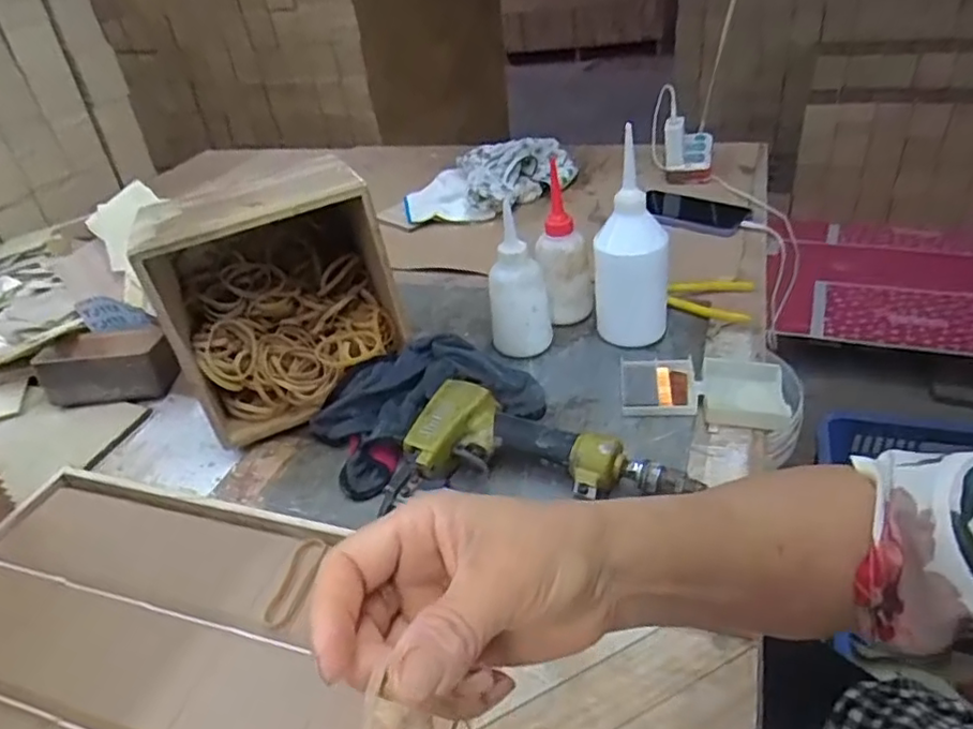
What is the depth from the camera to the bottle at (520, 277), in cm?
68.1
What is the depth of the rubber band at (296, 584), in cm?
49.0
